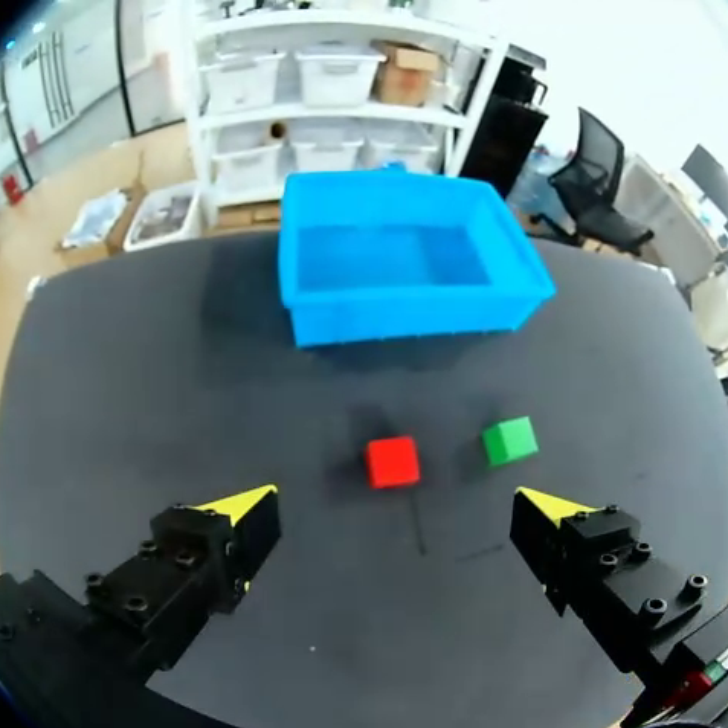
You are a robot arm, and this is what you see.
| the red cube at 392,458 width estimate (mm) | 34 |
| the green cube at 508,441 depth (from camera) (mm) | 235 |
| which nearer the blue plastic box or the red cube at 392,458 | red cube |
